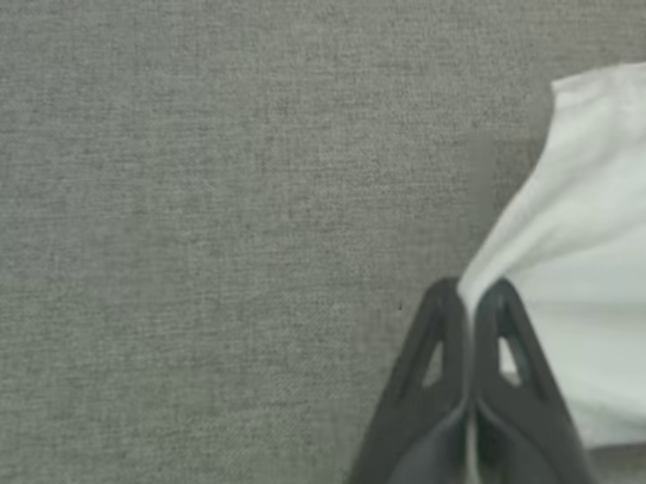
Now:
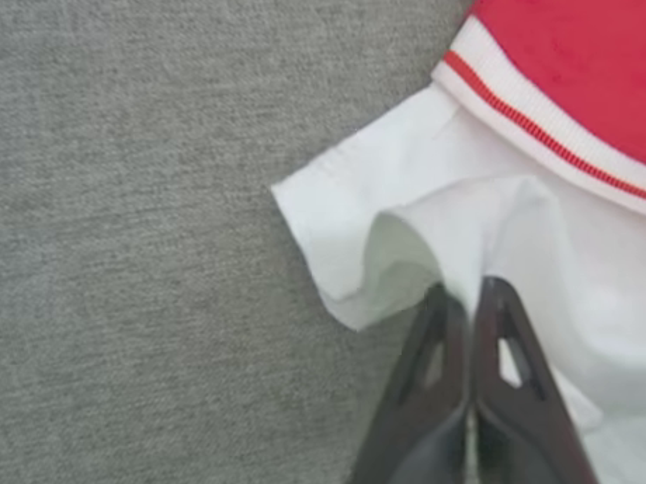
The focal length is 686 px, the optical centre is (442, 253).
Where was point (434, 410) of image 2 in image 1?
on the gripper
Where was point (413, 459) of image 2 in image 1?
on the gripper
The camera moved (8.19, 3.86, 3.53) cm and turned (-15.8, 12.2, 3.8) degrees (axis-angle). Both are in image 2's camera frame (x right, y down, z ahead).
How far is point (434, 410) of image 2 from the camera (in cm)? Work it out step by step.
Match in image 1: it moves with the camera, so can't triangulate
Depth ≈ 7.8 cm
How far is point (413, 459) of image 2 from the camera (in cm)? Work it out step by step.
Match in image 1: it moves with the camera, so can't triangulate
Depth ≈ 7.1 cm
